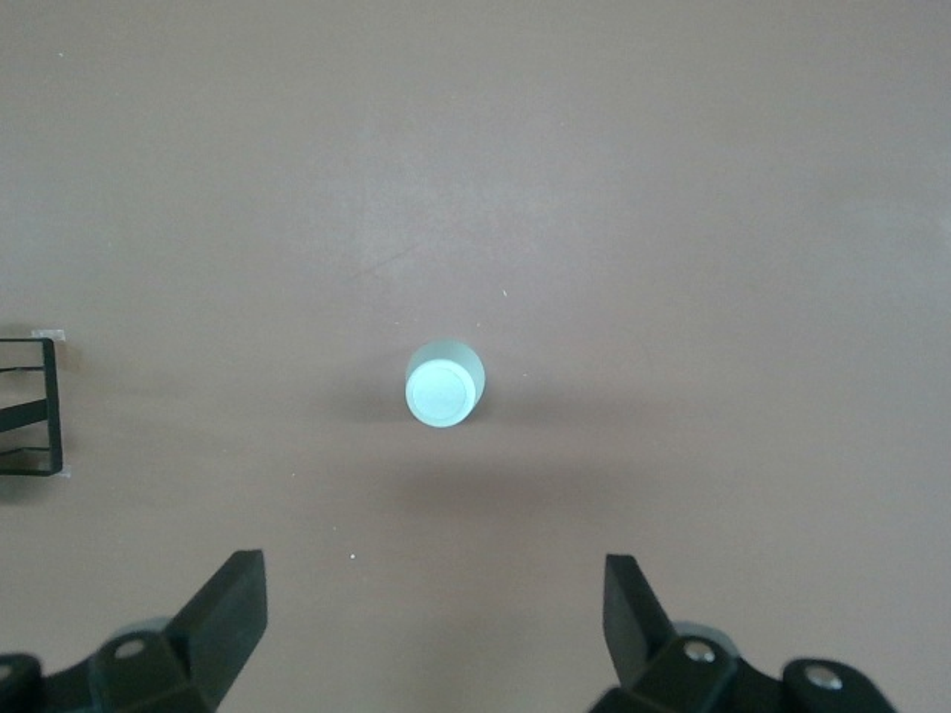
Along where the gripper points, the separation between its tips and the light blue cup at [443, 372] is 30 cm.
